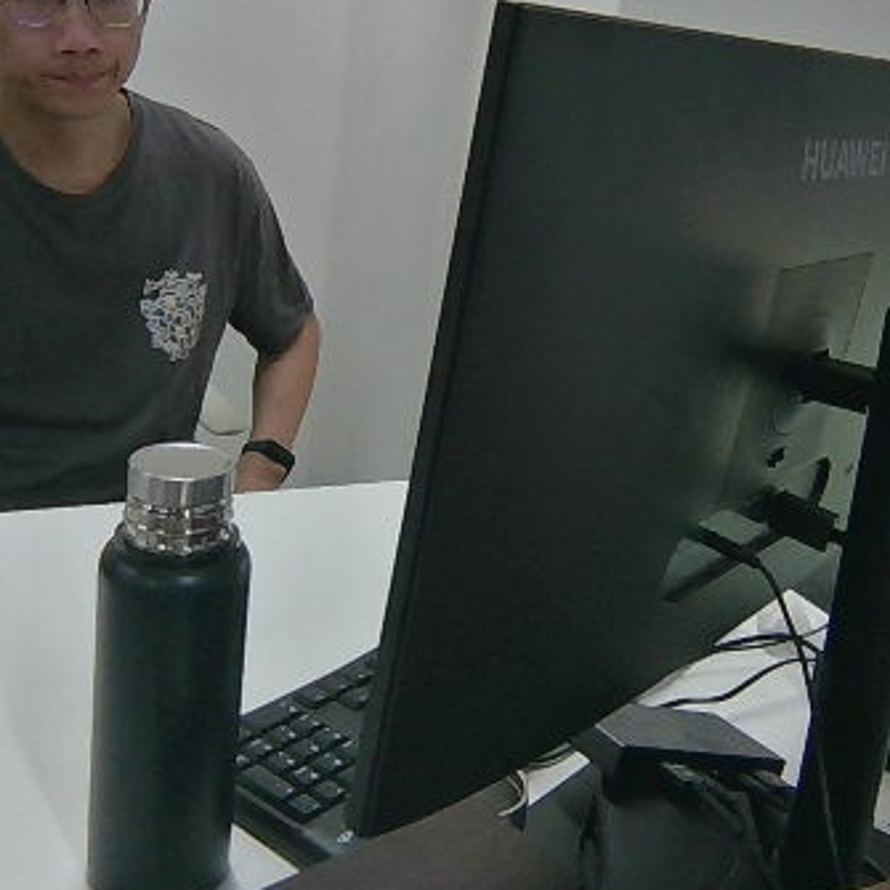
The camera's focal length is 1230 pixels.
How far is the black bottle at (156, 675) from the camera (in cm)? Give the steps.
Actual span ≈ 6.7 cm
Opposite edges: (93, 672), (239, 681)
Apparent span = √((239 − 93)² + (681 − 672)²) = 146 px
Distance from the camera = focal length × actual span / apparent span = 1230 × 6.7 / 146 = 56.4 cm
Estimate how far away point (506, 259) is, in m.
0.41
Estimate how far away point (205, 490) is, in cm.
56.0
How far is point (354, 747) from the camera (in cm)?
71.9
